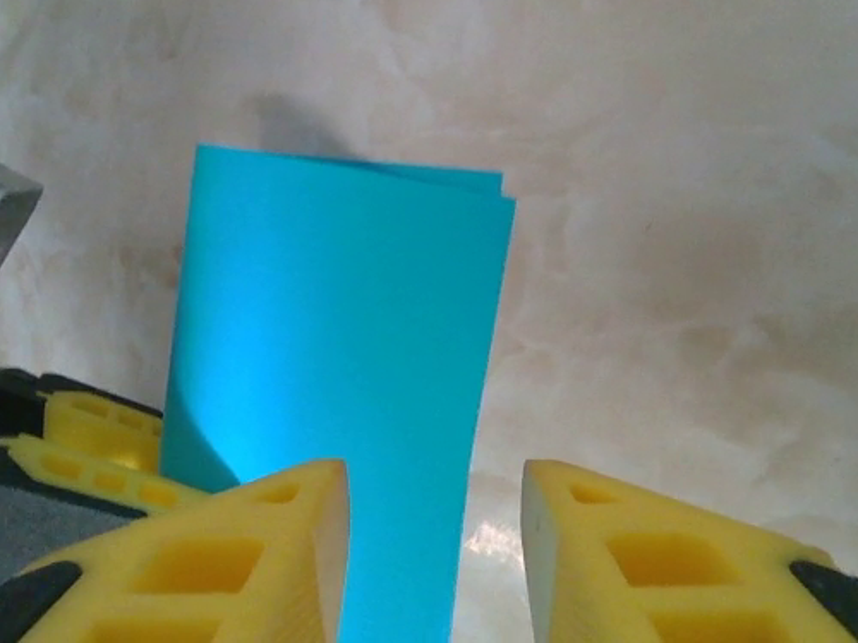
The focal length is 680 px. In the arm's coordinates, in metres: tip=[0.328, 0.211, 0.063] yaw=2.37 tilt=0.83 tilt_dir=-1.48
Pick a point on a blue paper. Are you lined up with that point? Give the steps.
Blue paper: at (342, 278)
Where the gripper would land, going straight down: (601, 426)
Offset right in the image ≈ -0.060 m
Offset up in the image ≈ 0.029 m
Image right, in the arm's axes = (cos(yaw), sin(yaw)) = (cos(2.37), sin(2.37)) = (-0.717, 0.697)
Image up, in the arm's axes = (-sin(yaw), cos(yaw)) = (-0.697, -0.717)
Move = offset right × image right + offset up × image up = -0.060 × (-0.717, 0.697) + 0.029 × (-0.697, -0.717) = (0.023, -0.063) m
Goal = tip + move = (0.328, 0.211) + (0.023, -0.063) = (0.351, 0.148) m
Distance to move = √(0.023² + (-0.063)²) = 0.067 m
Lined up (within 0.02 m)? 0.067 ≥ 0.02, so no
